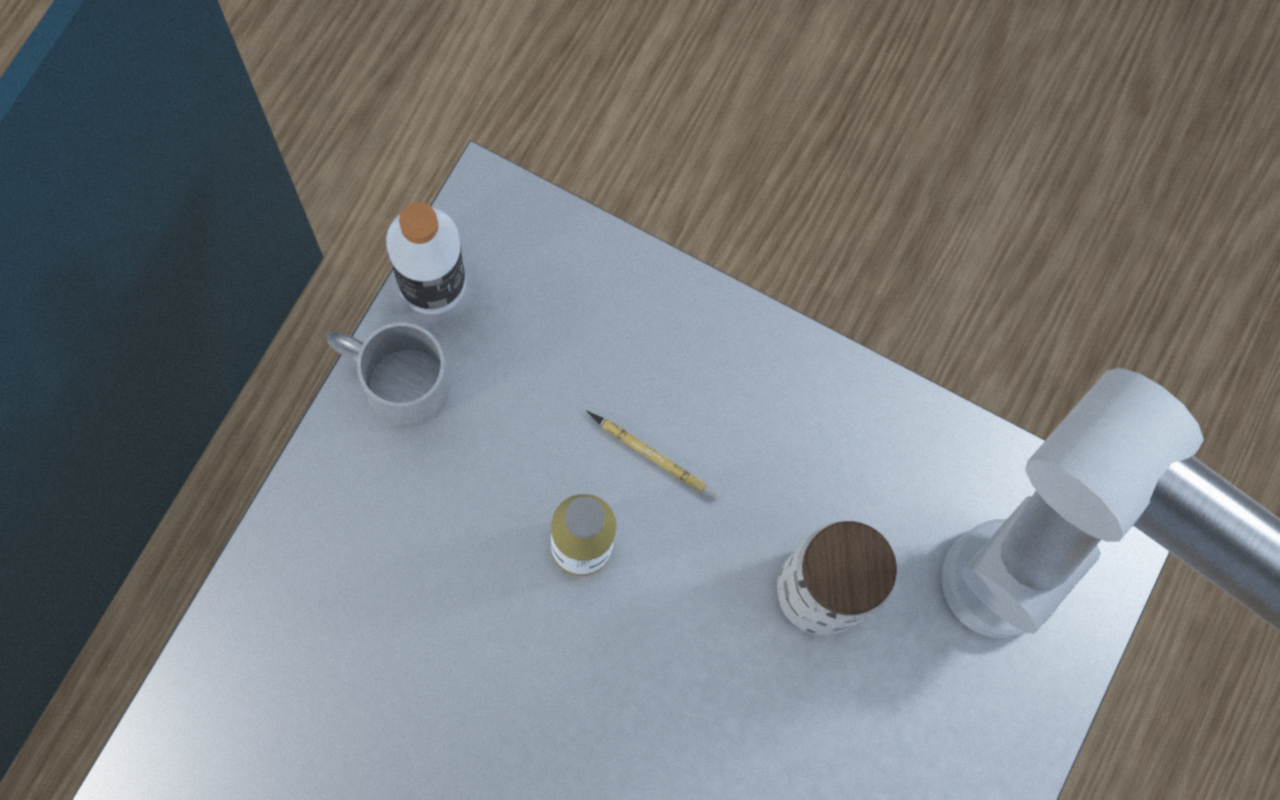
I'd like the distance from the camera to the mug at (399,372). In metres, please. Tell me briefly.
The scene depth at the mug at (399,372) is 1.44 m.

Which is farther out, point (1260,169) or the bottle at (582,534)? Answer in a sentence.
Depth comparison of point (1260,169) and the bottle at (582,534): the farther is point (1260,169).

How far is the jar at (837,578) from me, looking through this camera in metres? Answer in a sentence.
The range from the camera to the jar at (837,578) is 1.28 m.

